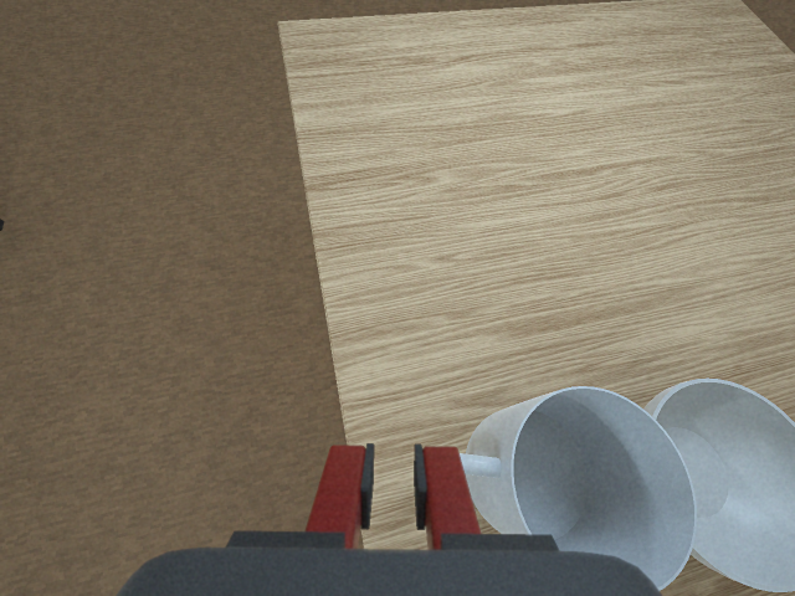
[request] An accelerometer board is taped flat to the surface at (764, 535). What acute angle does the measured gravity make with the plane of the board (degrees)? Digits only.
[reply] 41
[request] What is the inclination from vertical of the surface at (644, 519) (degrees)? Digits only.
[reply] 0
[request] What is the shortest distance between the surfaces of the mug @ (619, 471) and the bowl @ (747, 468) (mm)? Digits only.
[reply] 19
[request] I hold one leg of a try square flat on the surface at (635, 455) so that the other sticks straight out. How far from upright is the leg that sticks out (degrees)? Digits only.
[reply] 90
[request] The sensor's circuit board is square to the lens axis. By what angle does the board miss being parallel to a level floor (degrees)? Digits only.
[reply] 24
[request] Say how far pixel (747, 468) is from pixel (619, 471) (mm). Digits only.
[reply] 127
